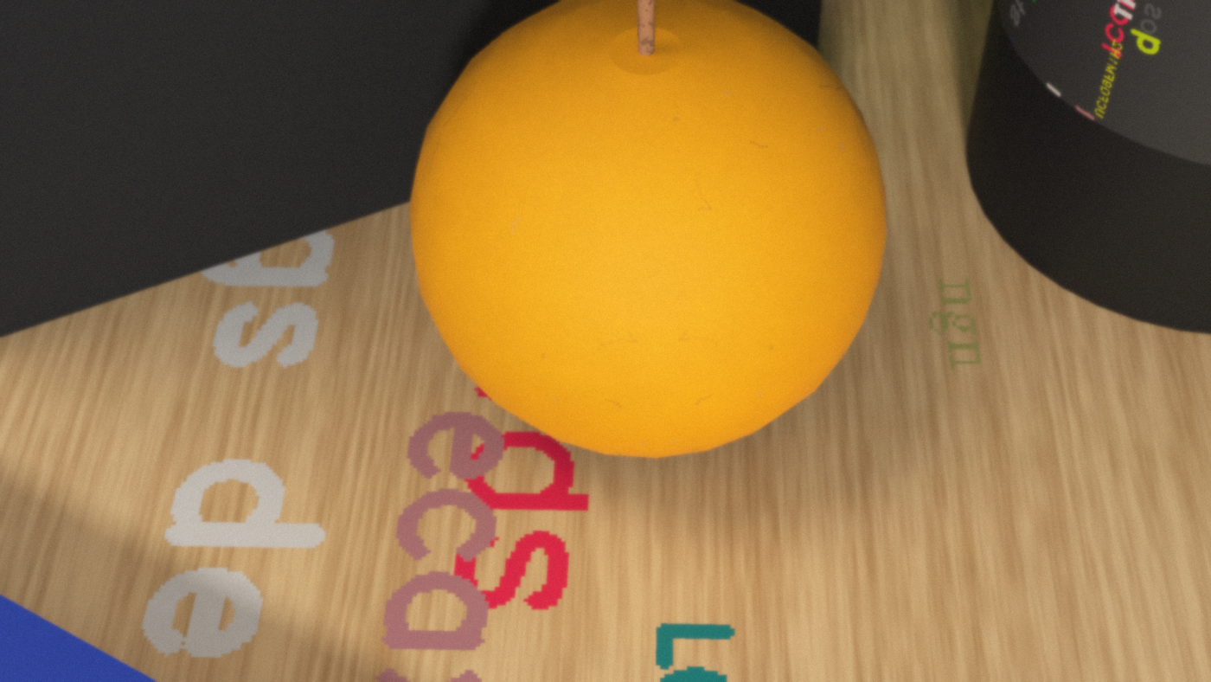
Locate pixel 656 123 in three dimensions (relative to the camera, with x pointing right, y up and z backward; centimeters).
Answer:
(0.7, 3.1, -23.6)

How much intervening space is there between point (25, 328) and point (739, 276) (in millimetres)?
146

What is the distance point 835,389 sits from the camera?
0.293 meters

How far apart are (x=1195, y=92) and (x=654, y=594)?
0.388ft

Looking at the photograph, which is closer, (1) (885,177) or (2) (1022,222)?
(2) (1022,222)

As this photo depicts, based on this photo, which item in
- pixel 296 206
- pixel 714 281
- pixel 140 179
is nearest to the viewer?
pixel 714 281

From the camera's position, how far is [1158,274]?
29.2 centimetres

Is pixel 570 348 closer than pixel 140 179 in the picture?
Yes

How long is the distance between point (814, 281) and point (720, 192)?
2.1cm

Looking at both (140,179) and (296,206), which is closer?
(140,179)

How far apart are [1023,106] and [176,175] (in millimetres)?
153

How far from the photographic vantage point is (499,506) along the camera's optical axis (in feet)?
0.913

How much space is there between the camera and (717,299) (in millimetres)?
236

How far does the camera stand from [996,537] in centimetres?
27.2

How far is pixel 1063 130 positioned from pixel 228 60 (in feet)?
0.478

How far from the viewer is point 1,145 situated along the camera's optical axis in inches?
10.91

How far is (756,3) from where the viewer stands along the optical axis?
0.331 m

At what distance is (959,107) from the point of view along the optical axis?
0.342 metres

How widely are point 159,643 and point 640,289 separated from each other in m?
0.098

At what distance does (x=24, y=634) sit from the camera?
0.250m

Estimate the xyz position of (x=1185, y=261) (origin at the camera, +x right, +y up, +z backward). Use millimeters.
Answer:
(102, 14, -288)

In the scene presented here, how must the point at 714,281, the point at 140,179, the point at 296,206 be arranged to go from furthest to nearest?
the point at 296,206 → the point at 140,179 → the point at 714,281

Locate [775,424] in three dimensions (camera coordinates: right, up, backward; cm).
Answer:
(3.0, -1.5, -28.9)
